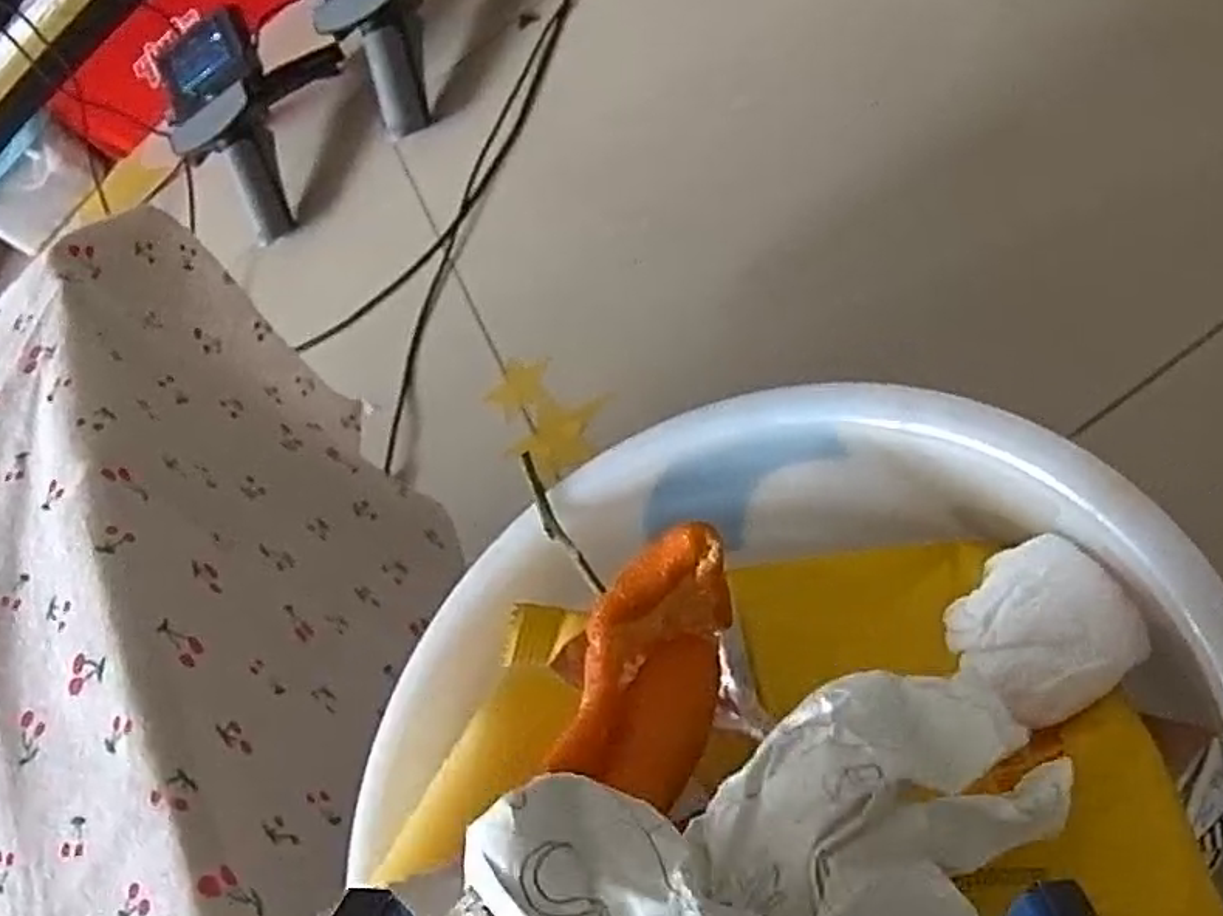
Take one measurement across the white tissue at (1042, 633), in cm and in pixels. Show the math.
True span ≈ 3.2 cm
Endpoints: (983, 574), (1103, 694)
Apparent span = √((1103 - 983)² + (694 - 574)²) = 170 px
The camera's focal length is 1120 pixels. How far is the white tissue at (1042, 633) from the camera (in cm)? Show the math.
Distance = focal length · true span / apparent span = 1120 · 3.2 / 170 = 21.1 cm
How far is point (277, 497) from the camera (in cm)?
42.5
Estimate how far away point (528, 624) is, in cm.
24.2
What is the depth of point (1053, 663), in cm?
19.5
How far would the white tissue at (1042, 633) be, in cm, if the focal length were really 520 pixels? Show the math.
Distance = focal length · true span / apparent span = 520 · 3.2 / 170 = 9.8 cm
